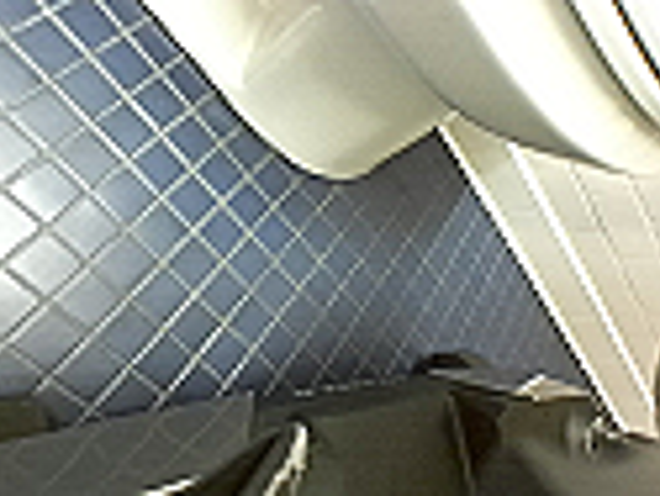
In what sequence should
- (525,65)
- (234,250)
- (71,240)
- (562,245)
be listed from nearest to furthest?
(525,65) < (71,240) < (234,250) < (562,245)

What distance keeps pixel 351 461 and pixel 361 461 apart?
0.48 inches

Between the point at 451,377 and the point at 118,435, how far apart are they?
0.380 metres

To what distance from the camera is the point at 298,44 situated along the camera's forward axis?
1.697ft

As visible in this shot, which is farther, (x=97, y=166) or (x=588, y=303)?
(x=588, y=303)

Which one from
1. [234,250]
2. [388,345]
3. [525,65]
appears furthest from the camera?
[388,345]

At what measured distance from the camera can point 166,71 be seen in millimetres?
614

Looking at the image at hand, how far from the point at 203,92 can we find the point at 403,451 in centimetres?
50.5

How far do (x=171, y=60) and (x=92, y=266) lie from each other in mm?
280

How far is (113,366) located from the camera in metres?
0.523

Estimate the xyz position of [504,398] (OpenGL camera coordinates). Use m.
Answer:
(0.190, -0.165, -0.501)

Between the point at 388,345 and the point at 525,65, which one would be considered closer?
the point at 525,65

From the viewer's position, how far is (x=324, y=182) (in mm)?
734

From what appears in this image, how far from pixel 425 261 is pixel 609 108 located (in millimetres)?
524

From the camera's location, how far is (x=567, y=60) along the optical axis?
0.996ft

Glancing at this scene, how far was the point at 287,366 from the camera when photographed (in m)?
0.647

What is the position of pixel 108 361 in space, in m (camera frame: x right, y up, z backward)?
(-0.239, -0.123, -0.521)

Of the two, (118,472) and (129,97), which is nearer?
(118,472)

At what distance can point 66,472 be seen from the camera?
30.4 centimetres

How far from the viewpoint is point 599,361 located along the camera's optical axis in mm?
1102

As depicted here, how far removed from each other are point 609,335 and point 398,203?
2.054 feet

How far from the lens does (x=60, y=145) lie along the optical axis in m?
0.531

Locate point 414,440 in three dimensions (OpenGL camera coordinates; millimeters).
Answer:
(86, -195, -468)
